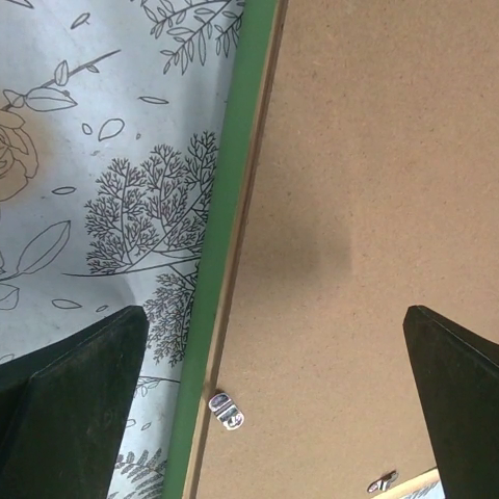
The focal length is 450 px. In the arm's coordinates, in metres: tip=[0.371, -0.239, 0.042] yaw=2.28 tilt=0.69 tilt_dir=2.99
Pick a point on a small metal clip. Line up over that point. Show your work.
Small metal clip: pixel (221, 405)
Spot straight below the gripper: (262, 297)
Gap right in the picture: about -0.019 m
Gap up in the picture: about -0.040 m
Picture right, in the arm's axes = (cos(yaw), sin(yaw)) = (cos(2.28), sin(2.28)) = (-0.651, 0.759)
Picture up, in the arm's axes = (-sin(yaw), cos(yaw)) = (-0.759, -0.651)
Move = gap right * picture right + gap up * picture up = -0.019 * (-0.651, 0.759) + (-0.040) * (-0.759, -0.651) = (0.043, 0.012) m
Target = tip + move = (0.371, -0.239) + (0.043, 0.012) = (0.414, -0.227) m
Distance to move = sqrt(0.043^2 + 0.012^2) = 0.045 m
Lined up already (within 0.02 m)? 0.045 >= 0.02, so no
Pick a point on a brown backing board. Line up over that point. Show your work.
Brown backing board: pixel (467, 116)
Spot straight below the gripper: (262, 297)
Gap right in the picture: about 0.091 m
Gap up in the picture: about 0.056 m
Picture right, in the arm's axes = (cos(yaw), sin(yaw)) = (cos(2.28), sin(2.28)) = (-0.651, 0.759)
Picture up, in the arm's axes = (-sin(yaw), cos(yaw)) = (-0.759, -0.651)
Move = gap right * picture right + gap up * picture up = 0.091 * (-0.651, 0.759) + 0.056 * (-0.759, -0.651) = (-0.102, 0.033) m
Target = tip + move = (0.371, -0.239) + (-0.102, 0.033) = (0.269, -0.206) m
Distance to move = sqrt((-0.102)^2 + 0.033^2) = 0.107 m
Lined up already (within 0.02 m)? 0.107 >= 0.02, so no
